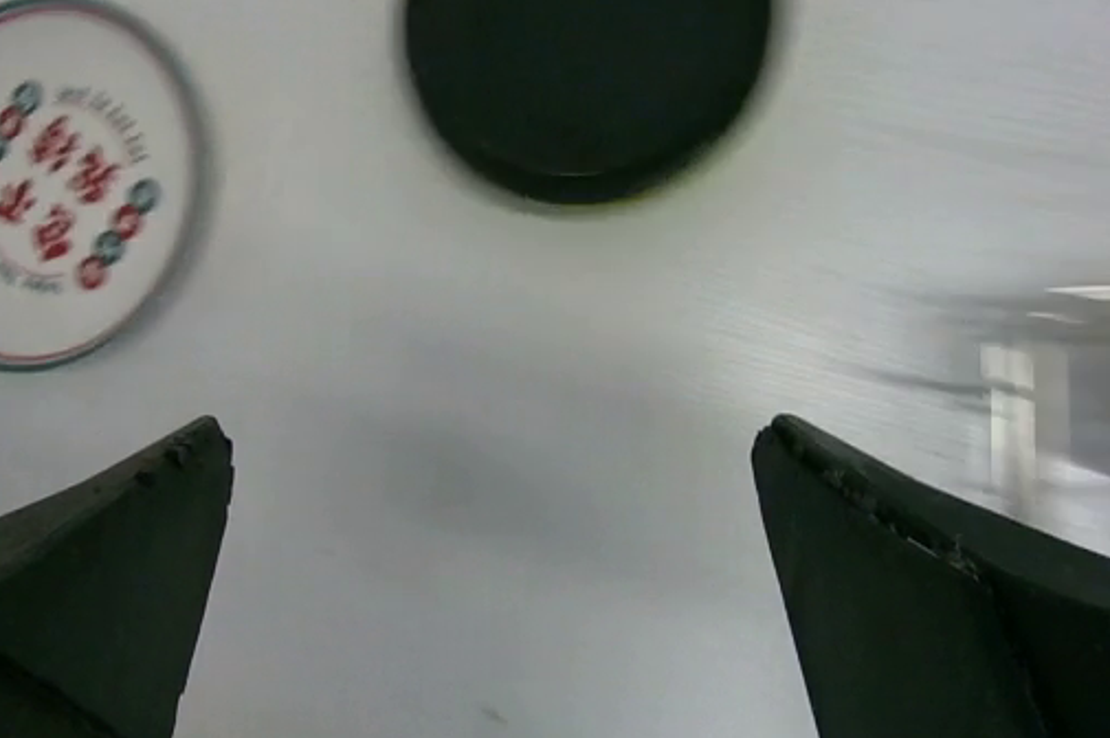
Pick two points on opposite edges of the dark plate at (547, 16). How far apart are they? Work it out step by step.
Actual size ~ 14.3 cm
Edge pixels: (405, 16), (770, 16)
Size in the image = 770 - 405 = 365 px
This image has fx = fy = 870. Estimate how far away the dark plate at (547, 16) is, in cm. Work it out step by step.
Depth = focal length * actual size / size in the image = 870 * 14.3 / 365 = 34.1 cm
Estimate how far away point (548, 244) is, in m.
0.364
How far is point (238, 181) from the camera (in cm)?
39.8
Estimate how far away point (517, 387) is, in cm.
36.2
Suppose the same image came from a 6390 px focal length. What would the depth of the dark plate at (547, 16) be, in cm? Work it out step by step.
Depth = focal length * actual size / size in the image = 6390 * 14.3 / 365 = 250.3 cm
